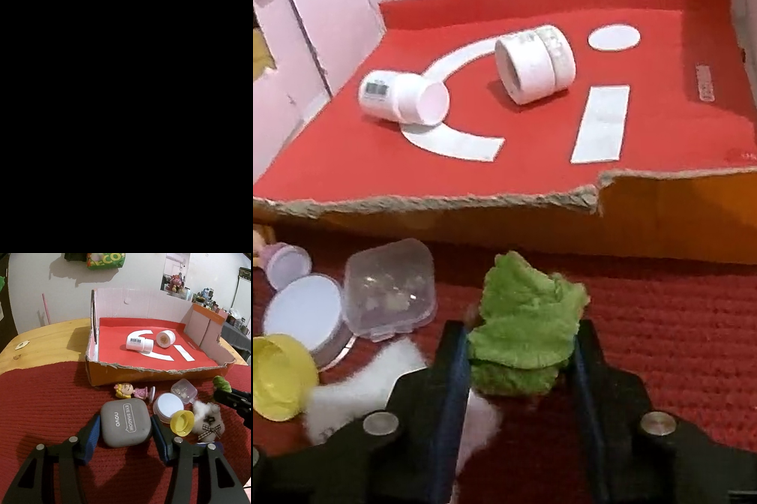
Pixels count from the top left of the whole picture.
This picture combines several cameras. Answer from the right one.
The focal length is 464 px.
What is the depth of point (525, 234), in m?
0.15
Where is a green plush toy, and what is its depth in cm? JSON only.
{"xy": [527, 331], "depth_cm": 10.7}
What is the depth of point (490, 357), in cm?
10.6
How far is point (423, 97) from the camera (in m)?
0.22
